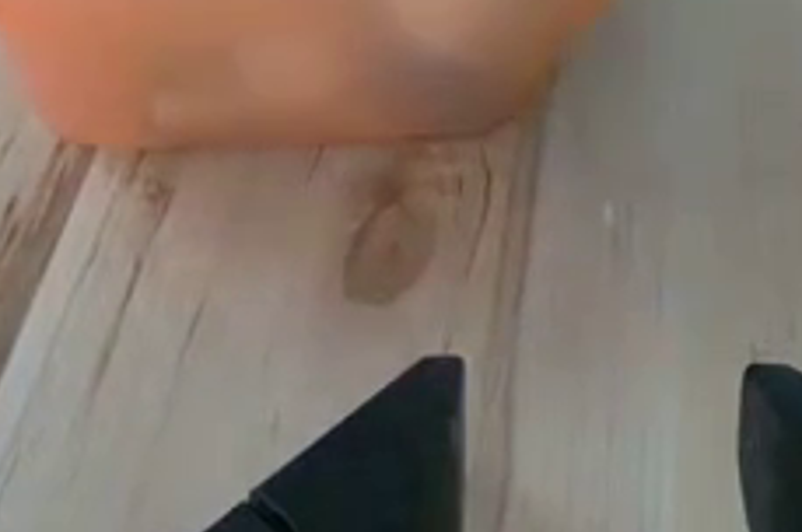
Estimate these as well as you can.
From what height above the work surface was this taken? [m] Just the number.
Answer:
0.211
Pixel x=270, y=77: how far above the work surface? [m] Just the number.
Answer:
0.029
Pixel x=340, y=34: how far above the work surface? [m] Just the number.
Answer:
0.042
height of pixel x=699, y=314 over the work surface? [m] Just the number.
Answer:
0.000
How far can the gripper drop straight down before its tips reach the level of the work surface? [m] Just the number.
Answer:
0.111
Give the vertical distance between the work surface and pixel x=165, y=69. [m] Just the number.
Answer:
0.032
